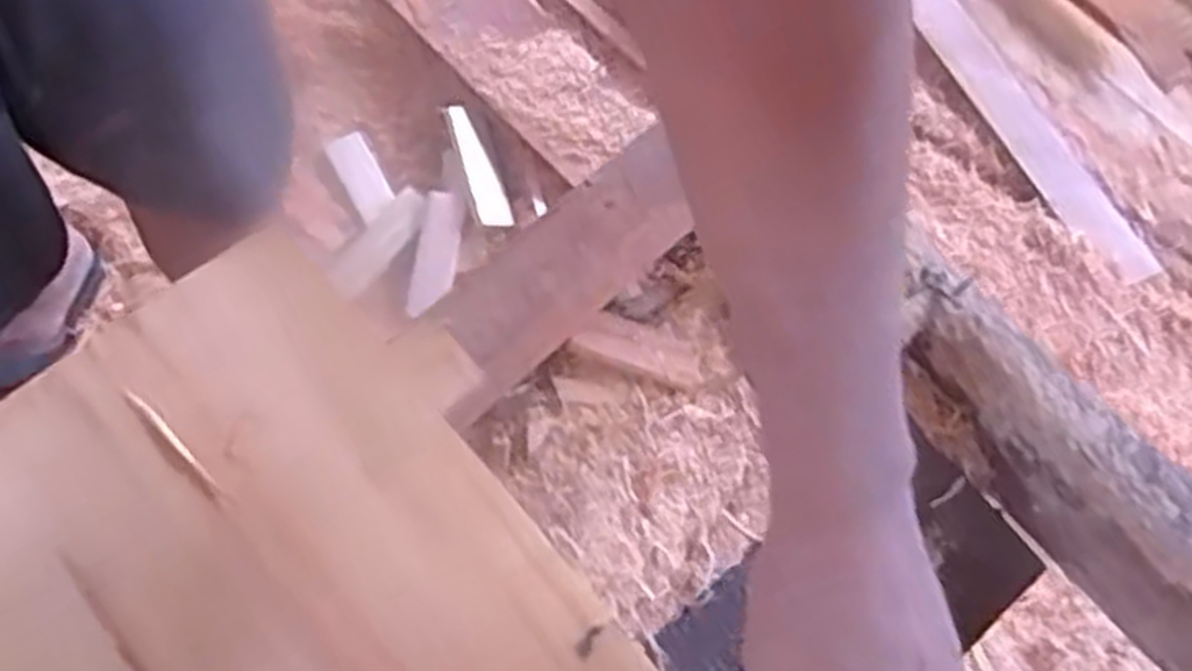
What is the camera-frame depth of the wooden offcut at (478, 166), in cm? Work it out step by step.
Edges: (456, 104), (500, 229)
True span across the line of sight: about 15.2 cm
Apparent span = sqrt((500 - 456)^2 + (229 - 104)^2) = 133 px
Focal length: about 1050 px
Depth = focal length * true span / apparent span = 1050 * 15.2 / 133 = 120.0 cm
